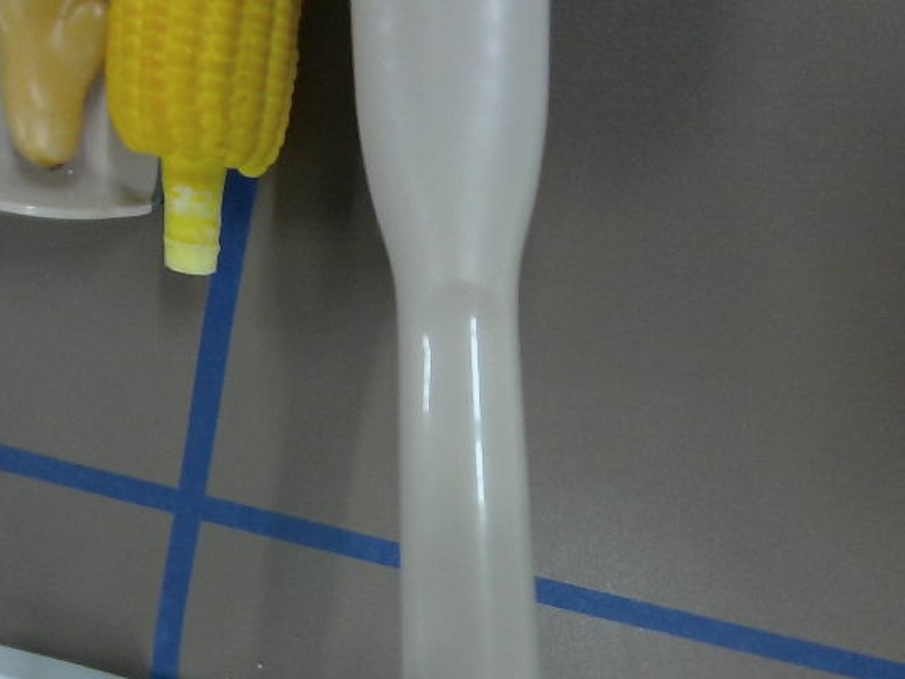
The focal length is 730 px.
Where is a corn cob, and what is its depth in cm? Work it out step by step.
Location: (202, 54)
Endpoints: (113, 115), (286, 127)
Size in pixels = sqrt((286 - 113)^2 + (127 - 115)^2) = 173 px
Real size ≈ 4.5 cm
Distance = focal length * real size / size in pixels = 730 * 4.5 / 173 = 19.0 cm
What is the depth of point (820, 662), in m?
0.256
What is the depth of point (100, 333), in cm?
24.9
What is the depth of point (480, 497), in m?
0.131
